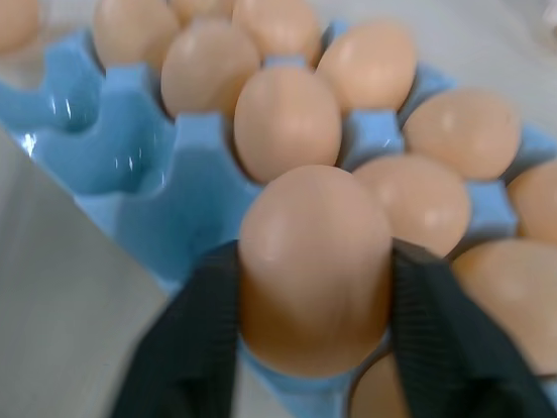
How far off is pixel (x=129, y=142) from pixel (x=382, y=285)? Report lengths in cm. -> Just about 14.4 cm.
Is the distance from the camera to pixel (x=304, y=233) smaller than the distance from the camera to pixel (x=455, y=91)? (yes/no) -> yes
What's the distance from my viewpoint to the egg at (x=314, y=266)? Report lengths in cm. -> Roughly 7.9 cm.
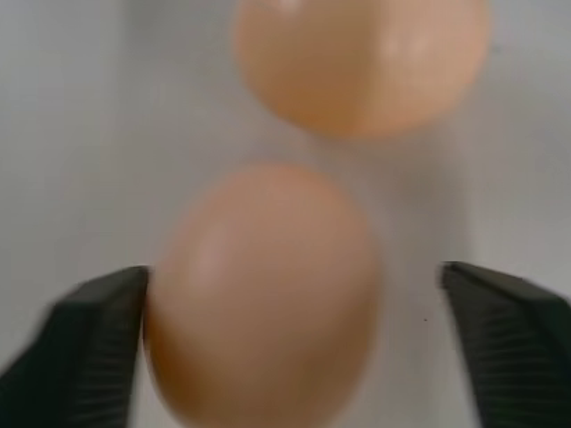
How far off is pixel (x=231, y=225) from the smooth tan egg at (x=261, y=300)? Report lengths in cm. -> Just about 1.3 cm.
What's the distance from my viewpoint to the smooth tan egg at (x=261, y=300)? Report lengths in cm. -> Roughly 8.1 cm.
